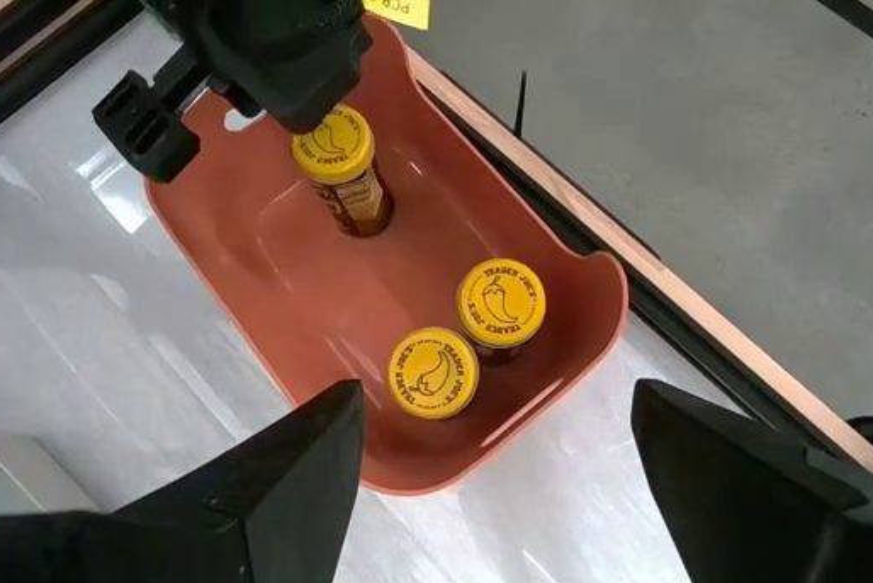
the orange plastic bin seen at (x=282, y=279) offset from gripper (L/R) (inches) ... left: 6
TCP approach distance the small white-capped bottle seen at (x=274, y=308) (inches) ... No small white-capped bottle in this image.
